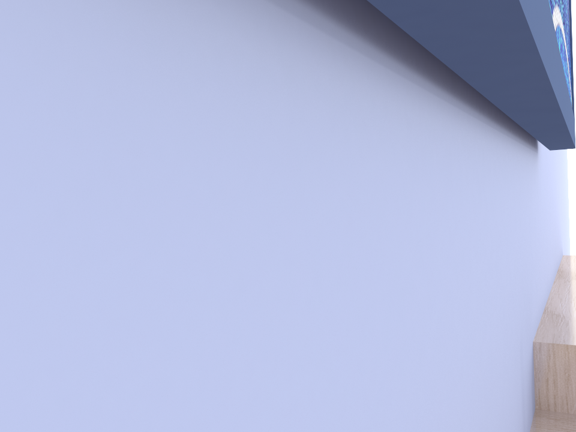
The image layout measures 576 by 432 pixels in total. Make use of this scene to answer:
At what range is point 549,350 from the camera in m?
0.94

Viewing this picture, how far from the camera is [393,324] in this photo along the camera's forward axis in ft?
0.95

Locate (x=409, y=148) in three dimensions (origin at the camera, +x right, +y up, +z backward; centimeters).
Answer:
(7, 4, -32)

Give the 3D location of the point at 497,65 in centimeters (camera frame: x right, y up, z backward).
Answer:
(13, 9, -32)

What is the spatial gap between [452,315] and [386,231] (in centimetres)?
16

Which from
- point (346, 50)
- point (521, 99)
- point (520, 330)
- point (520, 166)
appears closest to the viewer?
point (346, 50)

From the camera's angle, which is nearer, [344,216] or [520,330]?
[344,216]

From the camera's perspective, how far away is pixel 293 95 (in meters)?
0.20

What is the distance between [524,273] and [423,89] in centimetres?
61

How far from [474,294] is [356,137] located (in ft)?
0.98

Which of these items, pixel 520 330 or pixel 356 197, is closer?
pixel 356 197

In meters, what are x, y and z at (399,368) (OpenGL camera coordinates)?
(0.06, -0.08, -0.30)

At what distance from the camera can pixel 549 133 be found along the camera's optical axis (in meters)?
0.76

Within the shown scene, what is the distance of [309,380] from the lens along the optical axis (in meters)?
0.20

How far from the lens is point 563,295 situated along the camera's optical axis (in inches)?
52.7

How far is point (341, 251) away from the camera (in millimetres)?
230

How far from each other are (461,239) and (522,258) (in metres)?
0.46

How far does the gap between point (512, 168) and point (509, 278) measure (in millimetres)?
166

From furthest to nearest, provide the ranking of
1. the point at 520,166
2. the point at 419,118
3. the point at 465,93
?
the point at 520,166 > the point at 465,93 > the point at 419,118

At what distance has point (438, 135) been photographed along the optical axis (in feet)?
1.27

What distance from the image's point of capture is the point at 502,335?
2.09 ft

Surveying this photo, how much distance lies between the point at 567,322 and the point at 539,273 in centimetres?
11

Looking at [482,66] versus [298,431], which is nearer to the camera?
[298,431]
